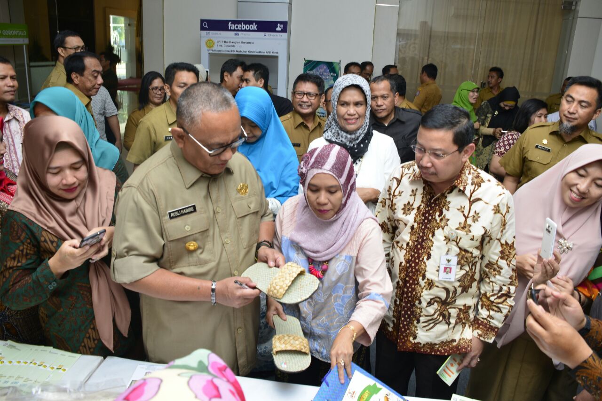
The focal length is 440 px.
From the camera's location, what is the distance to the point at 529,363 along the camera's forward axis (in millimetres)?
2014

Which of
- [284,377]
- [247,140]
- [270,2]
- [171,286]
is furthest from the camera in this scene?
[270,2]

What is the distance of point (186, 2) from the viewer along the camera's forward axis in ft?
22.6

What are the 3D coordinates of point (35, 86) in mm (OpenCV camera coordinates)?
(-3775, -1628, 6203)

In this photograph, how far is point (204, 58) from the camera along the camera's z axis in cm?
666

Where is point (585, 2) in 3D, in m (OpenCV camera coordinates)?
(4.71, -3.28, 7.21)

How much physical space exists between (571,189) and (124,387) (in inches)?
75.0

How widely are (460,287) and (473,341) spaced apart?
24cm

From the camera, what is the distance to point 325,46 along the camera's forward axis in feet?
23.3

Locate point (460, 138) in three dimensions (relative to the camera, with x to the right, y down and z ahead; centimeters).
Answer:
(60, -24, 165)

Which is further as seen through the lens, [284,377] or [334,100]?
[334,100]

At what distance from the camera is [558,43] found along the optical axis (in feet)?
25.3

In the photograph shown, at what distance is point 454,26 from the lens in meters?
7.78

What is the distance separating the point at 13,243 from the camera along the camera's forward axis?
1541mm

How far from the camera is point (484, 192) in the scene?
1.68m

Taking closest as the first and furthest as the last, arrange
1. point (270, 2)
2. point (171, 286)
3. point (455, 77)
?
point (171, 286) < point (270, 2) < point (455, 77)

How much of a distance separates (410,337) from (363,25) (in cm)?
631

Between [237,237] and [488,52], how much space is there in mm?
7776

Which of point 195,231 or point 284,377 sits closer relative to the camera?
point 195,231

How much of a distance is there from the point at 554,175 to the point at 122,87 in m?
7.52

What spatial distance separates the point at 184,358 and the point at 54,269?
41.1 inches

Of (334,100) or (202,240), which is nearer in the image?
(202,240)

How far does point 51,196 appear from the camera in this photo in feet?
5.38
